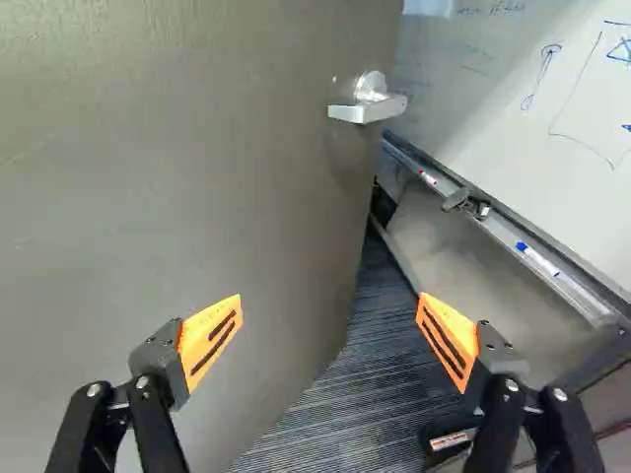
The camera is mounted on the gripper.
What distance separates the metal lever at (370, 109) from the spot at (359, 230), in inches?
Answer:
approximately 13.9 inches
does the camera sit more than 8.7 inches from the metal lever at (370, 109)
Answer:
yes
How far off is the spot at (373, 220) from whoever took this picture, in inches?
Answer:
approximately 72.8 inches
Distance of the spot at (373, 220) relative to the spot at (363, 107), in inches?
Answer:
approximately 60.1 inches
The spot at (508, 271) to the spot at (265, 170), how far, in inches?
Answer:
approximately 35.7 inches
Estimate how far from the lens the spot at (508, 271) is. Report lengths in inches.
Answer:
approximately 32.7 inches
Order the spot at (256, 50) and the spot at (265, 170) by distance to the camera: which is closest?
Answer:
the spot at (256, 50)
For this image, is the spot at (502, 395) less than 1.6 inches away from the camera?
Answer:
no
